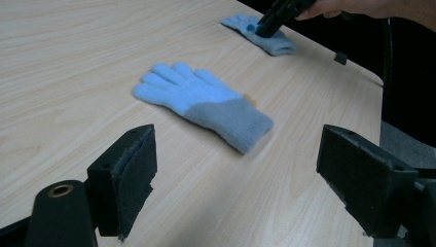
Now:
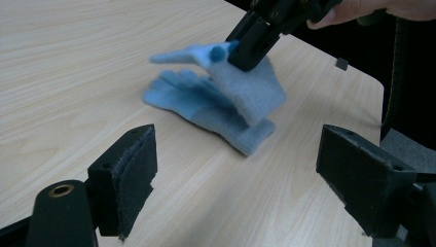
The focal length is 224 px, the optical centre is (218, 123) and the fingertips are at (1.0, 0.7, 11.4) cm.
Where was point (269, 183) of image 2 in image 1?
[267, 182]
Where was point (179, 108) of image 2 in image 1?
[172, 104]
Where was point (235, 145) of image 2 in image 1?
[232, 143]
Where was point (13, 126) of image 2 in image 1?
out of view
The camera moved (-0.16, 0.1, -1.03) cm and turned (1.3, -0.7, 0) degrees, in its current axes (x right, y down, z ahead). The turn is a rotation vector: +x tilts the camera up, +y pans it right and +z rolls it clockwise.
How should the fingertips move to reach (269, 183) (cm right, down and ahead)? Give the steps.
Same point in image 1: (267, 182)
Lens distortion: small
Without the rotation = (267, 182) rotated by (-1.3, 0.7, 0) degrees = (270, 188)
Disparity in y = 188 - 183 = 5 px, too small to triangulate
Depth ≈ 19.4 cm
Right of the camera = (x - centre x) × depth / focal length = (269 - 218) × 19.4 / 224 = 4.4 cm
Down from the camera = (y - centre y) × depth / focal length = (183 - 123) × 19.4 / 224 = 5.2 cm
Offset = (right, down, depth) - fingertips = (4.4, 5.2, 19.4) - (1.0, 0.7, 11.4) = (3.4, 4.5, 8.0) cm
Is that point where the fingertips would close? no
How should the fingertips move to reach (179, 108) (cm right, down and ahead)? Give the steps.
Same point in image 1: (172, 104)
Lens distortion: small
Without the rotation = (172, 104) rotated by (-1.3, 0.7, 0) degrees = (175, 109)
Disparity in x = 175 - 179 = -4 px, too small to triangulate
Depth ≈ 21.5 cm
Right of the camera = (x - centre x) × depth / focal length = (179 - 218) × 21.5 / 224 = -3.7 cm
Down from the camera = (y - centre y) × depth / focal length = (108 - 123) × 21.5 / 224 = -1.4 cm
Offset = (right, down, depth) - fingertips = (-3.7, -1.4, 21.5) - (1.0, 0.7, 11.4) = (-4.7, -2.1, 10.1) cm
Is that point where the fingertips would close? no
